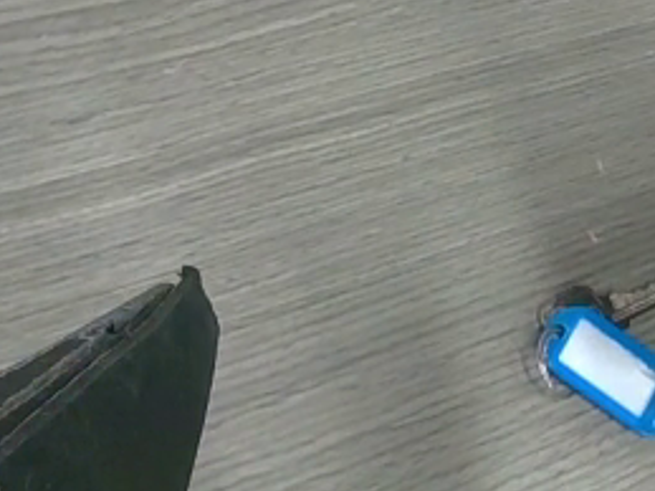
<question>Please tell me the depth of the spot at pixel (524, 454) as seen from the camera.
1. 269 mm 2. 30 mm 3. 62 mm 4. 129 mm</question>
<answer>1</answer>
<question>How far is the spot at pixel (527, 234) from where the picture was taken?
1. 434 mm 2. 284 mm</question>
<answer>2</answer>
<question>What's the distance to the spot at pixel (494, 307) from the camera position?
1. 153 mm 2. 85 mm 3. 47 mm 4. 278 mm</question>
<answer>4</answer>
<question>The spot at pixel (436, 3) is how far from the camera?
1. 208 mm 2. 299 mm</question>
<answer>2</answer>
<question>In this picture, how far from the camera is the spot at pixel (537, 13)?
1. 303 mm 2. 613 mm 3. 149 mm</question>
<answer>1</answer>
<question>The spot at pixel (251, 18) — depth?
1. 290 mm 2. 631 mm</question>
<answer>1</answer>
